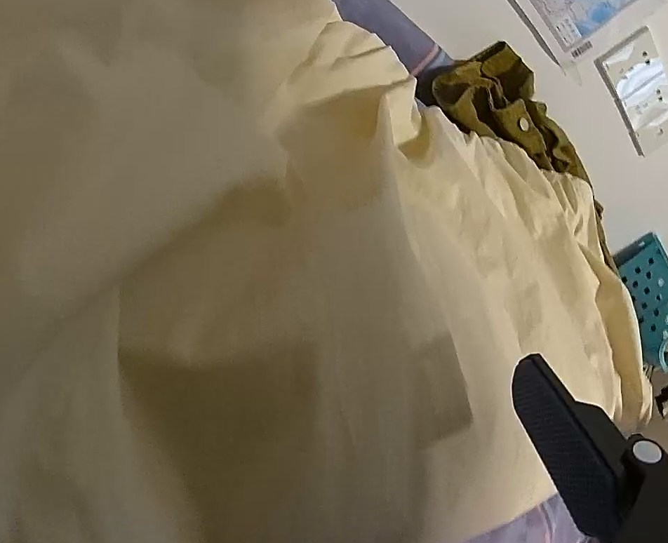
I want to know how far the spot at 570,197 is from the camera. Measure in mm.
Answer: 305 mm
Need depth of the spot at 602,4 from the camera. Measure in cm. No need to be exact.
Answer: 32 cm
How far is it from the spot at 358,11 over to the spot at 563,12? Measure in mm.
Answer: 212 mm
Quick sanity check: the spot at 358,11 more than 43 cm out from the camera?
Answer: No
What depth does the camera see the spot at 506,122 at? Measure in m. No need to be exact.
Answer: 0.33 m
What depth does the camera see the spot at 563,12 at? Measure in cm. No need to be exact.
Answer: 33 cm
